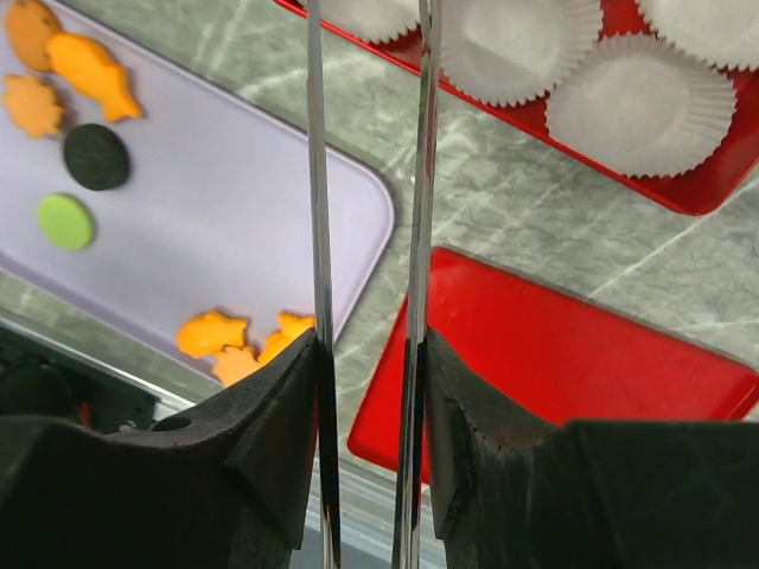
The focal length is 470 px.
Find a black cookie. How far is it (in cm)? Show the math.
Pixel: (96, 157)
Opposite edges: (63, 157), (128, 157)
Size in the image = 128 - 63 = 65 px
Actual size: about 4.7 cm
Distance from the camera = focal length * actual size / size in the image = 470 * 4.7 / 65 = 34.0 cm
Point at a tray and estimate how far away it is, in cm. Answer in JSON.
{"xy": [696, 192], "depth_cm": 23.6}
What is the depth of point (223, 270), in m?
0.35
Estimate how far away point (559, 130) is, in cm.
26.4
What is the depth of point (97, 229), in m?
0.36
